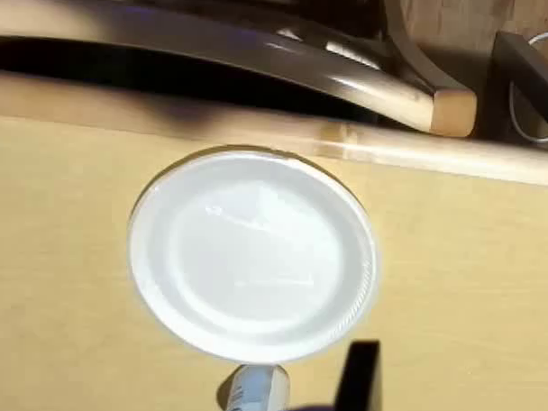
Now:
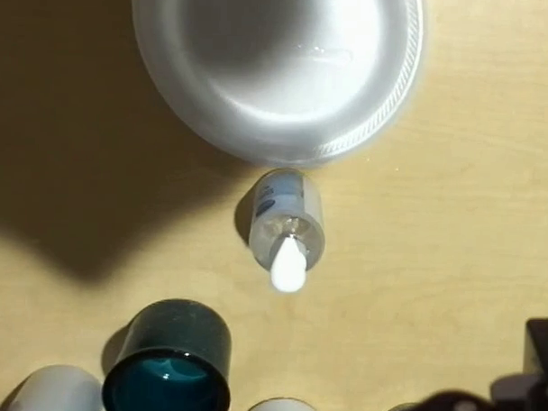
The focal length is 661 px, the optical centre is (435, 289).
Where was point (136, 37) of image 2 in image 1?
[131, 270]
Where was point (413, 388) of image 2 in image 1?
out of view
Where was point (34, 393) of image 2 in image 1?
out of view
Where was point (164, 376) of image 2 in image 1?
out of view
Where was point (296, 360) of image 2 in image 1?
out of view
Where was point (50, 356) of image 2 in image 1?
out of view
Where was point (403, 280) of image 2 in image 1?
out of view
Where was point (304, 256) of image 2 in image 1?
out of view
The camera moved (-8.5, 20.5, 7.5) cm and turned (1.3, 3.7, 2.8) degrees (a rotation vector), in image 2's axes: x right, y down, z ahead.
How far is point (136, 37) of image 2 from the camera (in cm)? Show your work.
Match in image 1: (131, 270)
Lens distortion: small
Without the rotation = (131, 270) rotated by (-1.3, -3.7, -2.8) degrees = (77, 301)
Disparity in y = 301 - 37 = 264 px
Pixels from centre = 301 - 289 = 12 px
Depth = (focal length × move down - pixels from centre × move ahead) / disparity = (661 × 20.5 - 12 × 7.5) / 264 = (13550.5 - 90) / 264 = 13460.5 / 264 = 51.0 cm
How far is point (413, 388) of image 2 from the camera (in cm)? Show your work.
Match in image 1: out of view, so can't triangulate
Depth ≈ 74.9 cm
